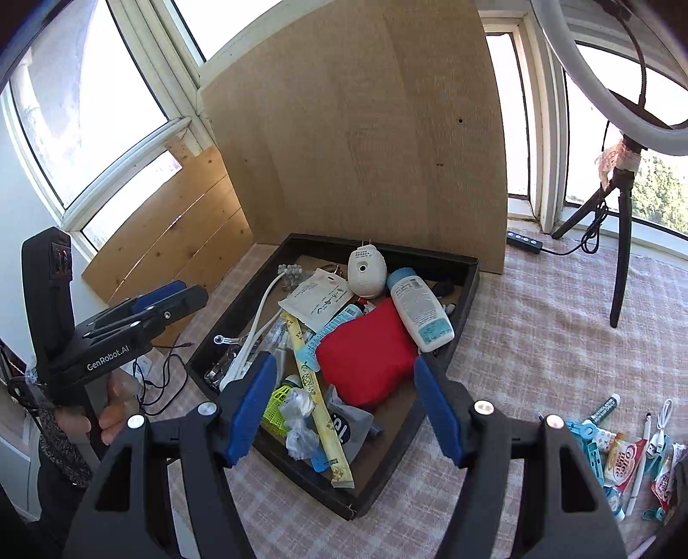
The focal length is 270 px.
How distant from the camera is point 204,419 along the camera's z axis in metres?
0.067

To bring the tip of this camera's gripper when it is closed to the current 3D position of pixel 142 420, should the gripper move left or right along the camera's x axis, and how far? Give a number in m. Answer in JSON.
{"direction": "left", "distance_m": 0.068}

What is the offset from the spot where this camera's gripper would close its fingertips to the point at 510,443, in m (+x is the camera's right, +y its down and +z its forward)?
(0.046, 0.008, -0.075)

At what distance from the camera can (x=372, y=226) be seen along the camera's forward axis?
40.9 centimetres

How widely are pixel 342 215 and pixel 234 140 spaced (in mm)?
291

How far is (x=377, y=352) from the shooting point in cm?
28.0

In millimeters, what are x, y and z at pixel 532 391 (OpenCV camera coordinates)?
(203, 113, 218)

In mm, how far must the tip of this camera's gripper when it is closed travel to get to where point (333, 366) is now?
167

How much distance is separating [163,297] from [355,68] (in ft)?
1.133

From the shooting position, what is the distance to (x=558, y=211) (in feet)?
1.025

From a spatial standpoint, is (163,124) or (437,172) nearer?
(437,172)

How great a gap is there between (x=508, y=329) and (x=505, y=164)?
7.70 inches

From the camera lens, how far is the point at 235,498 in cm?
24.3

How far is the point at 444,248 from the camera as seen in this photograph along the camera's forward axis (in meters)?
0.358

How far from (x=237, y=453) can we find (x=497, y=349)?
0.965 feet

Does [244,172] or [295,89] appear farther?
[244,172]

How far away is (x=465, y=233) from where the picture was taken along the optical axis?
1.063 feet

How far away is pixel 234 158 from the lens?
0.490 metres

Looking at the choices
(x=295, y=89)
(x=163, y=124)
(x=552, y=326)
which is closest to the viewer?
(x=552, y=326)

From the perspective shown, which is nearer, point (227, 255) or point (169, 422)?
point (169, 422)

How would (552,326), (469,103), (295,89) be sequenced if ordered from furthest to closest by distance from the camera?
(295,89), (552,326), (469,103)

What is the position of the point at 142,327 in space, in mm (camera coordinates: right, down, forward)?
(-123, 25, 125)

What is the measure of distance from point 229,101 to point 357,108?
0.290 meters

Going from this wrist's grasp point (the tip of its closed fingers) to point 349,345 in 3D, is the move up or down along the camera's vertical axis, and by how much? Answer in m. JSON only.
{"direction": "down", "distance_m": 0.030}

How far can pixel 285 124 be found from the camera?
36.8cm

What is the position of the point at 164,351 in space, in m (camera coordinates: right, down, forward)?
(-0.411, 0.148, 0.490)

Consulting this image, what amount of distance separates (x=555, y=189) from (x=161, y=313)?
479mm
